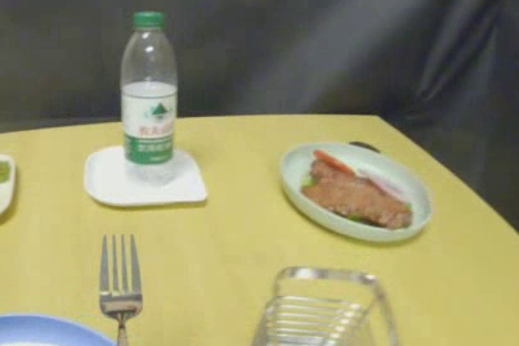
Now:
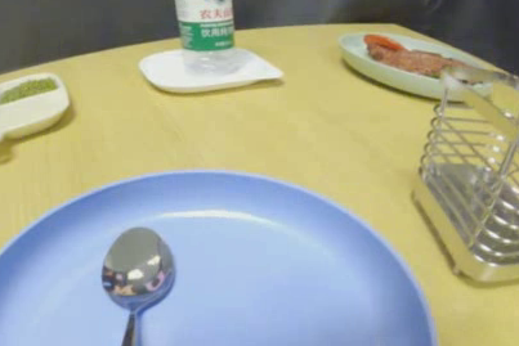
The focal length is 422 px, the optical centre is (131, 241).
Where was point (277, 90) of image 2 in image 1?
[196, 212]
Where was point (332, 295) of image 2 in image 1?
out of view
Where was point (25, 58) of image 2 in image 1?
[7, 117]
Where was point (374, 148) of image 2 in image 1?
[247, 293]
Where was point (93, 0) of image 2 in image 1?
[77, 69]
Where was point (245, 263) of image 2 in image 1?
out of view
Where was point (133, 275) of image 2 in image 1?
out of view
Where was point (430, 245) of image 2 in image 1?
out of view
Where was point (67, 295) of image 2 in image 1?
out of view
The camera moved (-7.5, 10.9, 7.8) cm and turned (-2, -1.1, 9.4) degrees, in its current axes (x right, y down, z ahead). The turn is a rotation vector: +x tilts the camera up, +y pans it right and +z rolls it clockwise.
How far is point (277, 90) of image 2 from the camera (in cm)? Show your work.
In image 1: (196, 212)
Lens distortion: too large to triangulate
Estimated depth ~ 39.0 cm
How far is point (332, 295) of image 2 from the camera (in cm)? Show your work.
In image 1: out of view, so can't triangulate
Estimated depth ~ 18.6 cm
